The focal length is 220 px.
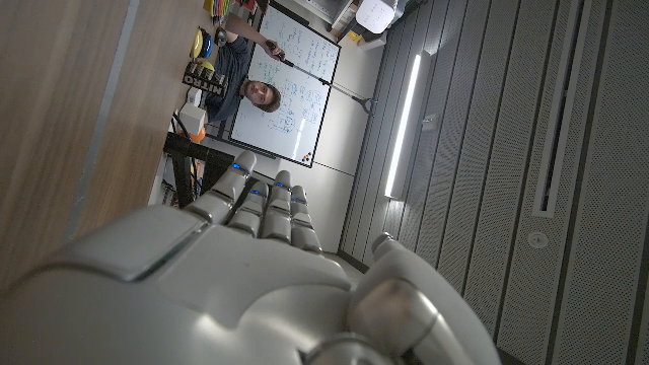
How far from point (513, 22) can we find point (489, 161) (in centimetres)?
84.7

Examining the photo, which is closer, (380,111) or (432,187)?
(432,187)

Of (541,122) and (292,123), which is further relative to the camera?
(292,123)

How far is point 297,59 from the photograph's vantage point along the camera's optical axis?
2116 mm

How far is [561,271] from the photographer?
1.003m

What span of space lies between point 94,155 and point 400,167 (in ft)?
6.376

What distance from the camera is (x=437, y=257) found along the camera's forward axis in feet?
5.057

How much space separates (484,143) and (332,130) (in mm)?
1489

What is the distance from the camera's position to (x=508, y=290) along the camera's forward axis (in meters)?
1.155

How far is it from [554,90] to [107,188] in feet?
5.844

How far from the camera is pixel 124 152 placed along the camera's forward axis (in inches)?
12.23

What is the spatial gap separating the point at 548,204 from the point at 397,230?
0.977 m

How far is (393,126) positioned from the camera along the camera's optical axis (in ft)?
7.444

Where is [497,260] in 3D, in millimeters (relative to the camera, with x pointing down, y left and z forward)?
(364, -967, 1226)

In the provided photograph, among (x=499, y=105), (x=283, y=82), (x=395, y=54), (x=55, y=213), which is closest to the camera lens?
(x=55, y=213)

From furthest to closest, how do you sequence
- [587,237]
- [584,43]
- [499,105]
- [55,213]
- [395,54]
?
[395,54], [499,105], [584,43], [587,237], [55,213]

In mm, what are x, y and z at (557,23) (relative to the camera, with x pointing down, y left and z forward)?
(-825, -1288, 1223)

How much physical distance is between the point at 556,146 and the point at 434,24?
1.553 meters

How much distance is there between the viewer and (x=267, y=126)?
6.666 feet

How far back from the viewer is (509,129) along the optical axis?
1.316 metres

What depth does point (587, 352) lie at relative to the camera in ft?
2.923

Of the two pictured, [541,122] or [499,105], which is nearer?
[541,122]

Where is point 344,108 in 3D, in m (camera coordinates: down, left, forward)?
(-0.848, -0.280, 2.608)
